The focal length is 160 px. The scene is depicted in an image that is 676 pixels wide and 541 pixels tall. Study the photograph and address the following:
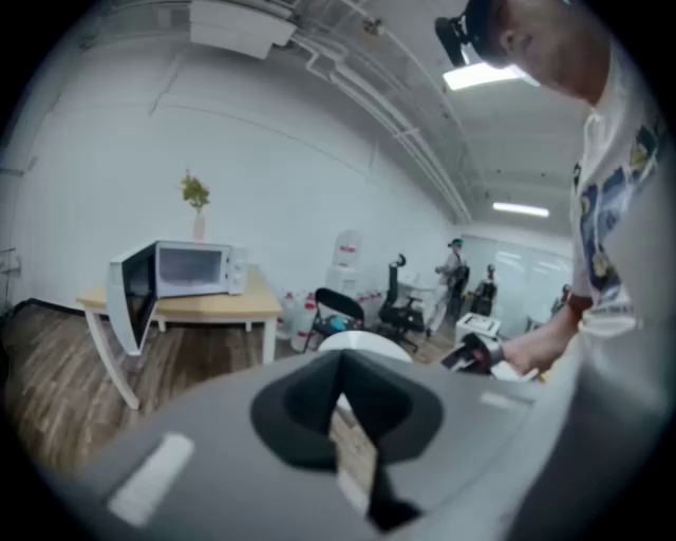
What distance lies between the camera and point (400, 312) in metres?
1.78

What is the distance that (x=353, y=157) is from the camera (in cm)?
178.8

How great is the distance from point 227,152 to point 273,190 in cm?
56.6

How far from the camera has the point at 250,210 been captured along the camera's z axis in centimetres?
132.2

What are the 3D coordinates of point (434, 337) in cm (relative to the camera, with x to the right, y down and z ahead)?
(152.4, 107.3, 223.9)

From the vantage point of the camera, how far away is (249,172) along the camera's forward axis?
122.5 cm

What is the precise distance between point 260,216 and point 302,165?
0.70 m

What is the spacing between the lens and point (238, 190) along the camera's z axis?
1.21m

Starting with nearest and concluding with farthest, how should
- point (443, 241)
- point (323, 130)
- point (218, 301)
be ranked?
point (218, 301), point (323, 130), point (443, 241)

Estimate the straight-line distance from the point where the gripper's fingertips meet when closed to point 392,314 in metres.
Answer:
1.81

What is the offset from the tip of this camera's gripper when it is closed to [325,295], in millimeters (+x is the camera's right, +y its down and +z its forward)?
(-116, 132, 1093)

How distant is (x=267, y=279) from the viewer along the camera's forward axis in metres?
1.56

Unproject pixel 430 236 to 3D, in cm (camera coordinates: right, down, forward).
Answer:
(203.8, -79.1, 326.9)

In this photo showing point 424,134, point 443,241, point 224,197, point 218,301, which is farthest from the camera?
point 443,241

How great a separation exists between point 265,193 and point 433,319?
2925 millimetres

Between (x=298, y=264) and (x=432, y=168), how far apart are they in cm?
256.7

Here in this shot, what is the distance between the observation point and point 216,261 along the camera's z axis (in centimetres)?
62.9

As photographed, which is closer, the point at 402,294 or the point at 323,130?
the point at 323,130

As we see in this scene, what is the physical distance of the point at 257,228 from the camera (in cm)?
139.2

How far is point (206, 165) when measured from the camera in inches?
39.08

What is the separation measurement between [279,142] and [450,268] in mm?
2650

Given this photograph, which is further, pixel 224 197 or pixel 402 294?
pixel 402 294

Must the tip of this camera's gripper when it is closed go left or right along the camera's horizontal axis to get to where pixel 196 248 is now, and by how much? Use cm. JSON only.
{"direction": "left", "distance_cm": 60.9}

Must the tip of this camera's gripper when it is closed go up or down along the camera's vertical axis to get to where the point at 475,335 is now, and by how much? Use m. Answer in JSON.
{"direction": "down", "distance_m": 0.040}

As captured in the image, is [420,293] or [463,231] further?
[463,231]

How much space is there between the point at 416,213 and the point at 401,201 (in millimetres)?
533

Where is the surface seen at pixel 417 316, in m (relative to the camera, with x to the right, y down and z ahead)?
(0.928, 0.542, 1.754)
